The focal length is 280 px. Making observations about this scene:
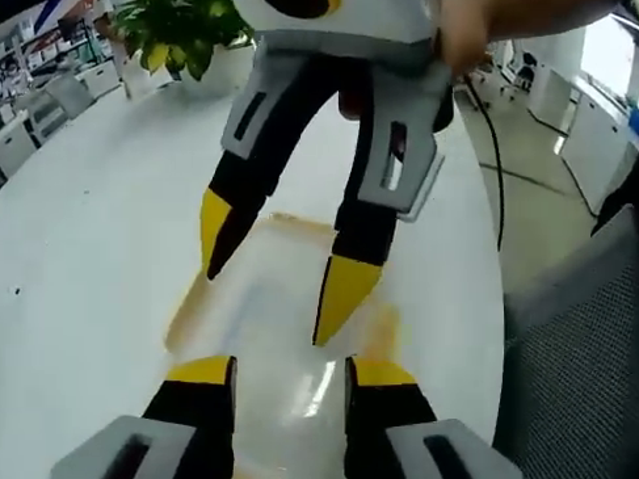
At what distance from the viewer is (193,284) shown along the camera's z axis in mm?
243

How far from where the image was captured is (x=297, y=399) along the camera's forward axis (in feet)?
0.60

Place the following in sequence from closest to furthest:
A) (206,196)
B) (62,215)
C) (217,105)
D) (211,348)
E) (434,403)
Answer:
(206,196), (434,403), (211,348), (62,215), (217,105)

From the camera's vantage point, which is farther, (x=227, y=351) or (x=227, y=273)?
(x=227, y=273)

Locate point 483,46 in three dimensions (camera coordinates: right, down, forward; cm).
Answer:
(9.4, -10.3, 10.5)

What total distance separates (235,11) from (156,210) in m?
0.43

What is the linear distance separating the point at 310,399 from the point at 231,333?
8.5 centimetres

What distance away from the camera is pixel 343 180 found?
33.9 cm

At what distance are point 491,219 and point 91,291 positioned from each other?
48.5 cm

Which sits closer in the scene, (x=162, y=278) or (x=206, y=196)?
(x=206, y=196)

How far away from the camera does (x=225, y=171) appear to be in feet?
0.43

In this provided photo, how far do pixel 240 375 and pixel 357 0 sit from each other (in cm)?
23.6

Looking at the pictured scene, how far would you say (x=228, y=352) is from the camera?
0.676ft

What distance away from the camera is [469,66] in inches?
4.18

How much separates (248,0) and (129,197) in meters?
0.36

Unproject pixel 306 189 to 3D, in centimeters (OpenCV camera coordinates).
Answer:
(-1.5, -5.9, 32.9)

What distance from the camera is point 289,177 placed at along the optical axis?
0.34m

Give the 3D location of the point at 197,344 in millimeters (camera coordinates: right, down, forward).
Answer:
(-102, 91, 209)

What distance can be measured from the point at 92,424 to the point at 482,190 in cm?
52.3

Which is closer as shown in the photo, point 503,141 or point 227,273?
point 227,273

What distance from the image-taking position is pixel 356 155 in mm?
111

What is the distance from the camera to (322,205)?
31.1 centimetres

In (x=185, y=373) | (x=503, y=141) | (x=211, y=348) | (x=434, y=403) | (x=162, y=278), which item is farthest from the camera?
(x=503, y=141)
